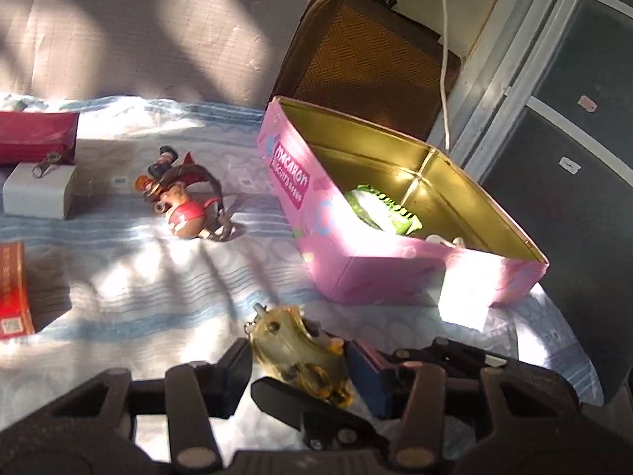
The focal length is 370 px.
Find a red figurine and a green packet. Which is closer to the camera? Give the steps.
Red figurine: pixel (166, 189), depth ≈ 27.2 cm
Green packet: pixel (370, 203), depth ≈ 39.9 cm
Comparison: 27.2 < 39.9
Closer to the camera: red figurine
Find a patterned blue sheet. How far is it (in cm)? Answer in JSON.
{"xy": [118, 292], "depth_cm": 21.4}
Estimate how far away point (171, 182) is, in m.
0.272
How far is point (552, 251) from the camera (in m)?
0.546
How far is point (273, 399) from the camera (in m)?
0.138
